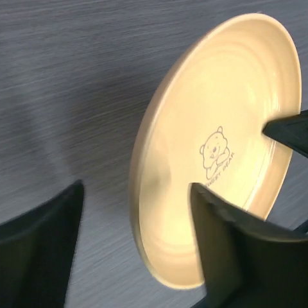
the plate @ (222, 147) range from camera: 21 cm.
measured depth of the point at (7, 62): 23 cm.
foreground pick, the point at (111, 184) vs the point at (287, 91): The point at (287, 91).
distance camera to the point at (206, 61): 16 cm.
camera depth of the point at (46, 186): 25 cm.
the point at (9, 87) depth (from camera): 24 cm.
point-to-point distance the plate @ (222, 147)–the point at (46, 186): 18 cm.
